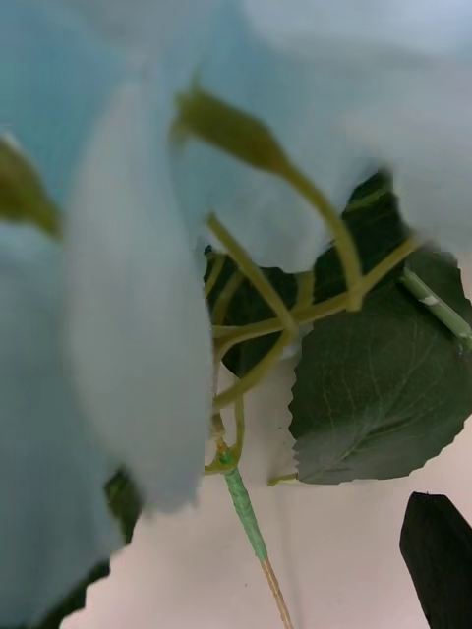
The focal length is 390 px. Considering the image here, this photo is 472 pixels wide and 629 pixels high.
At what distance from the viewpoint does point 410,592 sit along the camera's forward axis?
178 millimetres

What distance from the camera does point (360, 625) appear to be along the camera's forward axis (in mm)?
177

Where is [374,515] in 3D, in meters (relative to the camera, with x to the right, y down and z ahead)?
(0.060, 0.087, 0.164)

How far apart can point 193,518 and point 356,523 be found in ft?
0.23

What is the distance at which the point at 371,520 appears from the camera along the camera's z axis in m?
0.17

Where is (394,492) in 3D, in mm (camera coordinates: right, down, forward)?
(69, 76, 164)

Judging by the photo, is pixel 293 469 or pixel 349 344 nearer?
pixel 349 344

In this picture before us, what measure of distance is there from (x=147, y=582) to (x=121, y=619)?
20mm

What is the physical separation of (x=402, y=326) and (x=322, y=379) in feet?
0.11

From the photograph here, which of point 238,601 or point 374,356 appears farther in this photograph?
point 238,601

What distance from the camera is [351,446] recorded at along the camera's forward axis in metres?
0.13

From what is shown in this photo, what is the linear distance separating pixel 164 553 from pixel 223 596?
0.03m

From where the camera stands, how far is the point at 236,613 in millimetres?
163

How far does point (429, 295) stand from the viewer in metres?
0.13

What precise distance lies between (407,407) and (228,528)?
8.5cm

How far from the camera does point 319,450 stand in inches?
5.13

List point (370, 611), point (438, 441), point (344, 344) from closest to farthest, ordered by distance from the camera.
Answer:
point (344, 344), point (438, 441), point (370, 611)

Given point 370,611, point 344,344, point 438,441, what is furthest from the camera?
point 370,611

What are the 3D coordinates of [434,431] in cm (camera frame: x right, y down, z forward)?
(7.5, 4.4, 14.3)

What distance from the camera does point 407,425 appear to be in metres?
0.14

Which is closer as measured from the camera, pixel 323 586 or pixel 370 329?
pixel 370 329

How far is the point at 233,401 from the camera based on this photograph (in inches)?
5.57
